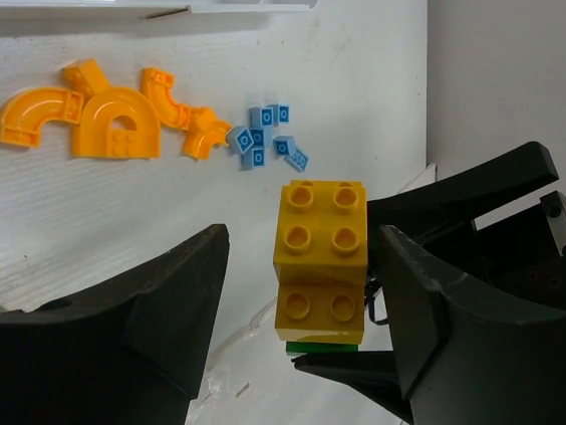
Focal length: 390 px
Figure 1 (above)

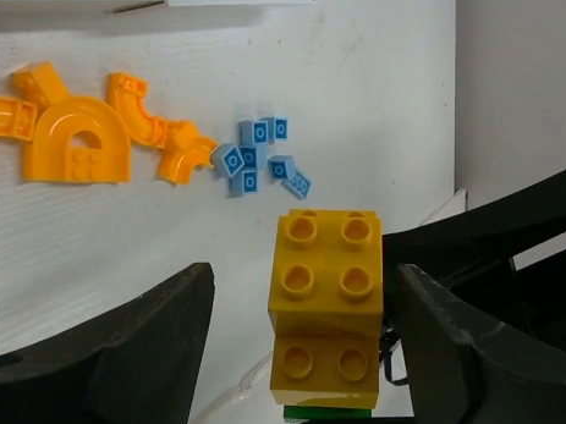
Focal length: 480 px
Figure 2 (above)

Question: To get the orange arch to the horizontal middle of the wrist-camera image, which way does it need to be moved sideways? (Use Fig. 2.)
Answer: right

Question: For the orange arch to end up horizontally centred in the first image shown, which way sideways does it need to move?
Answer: right

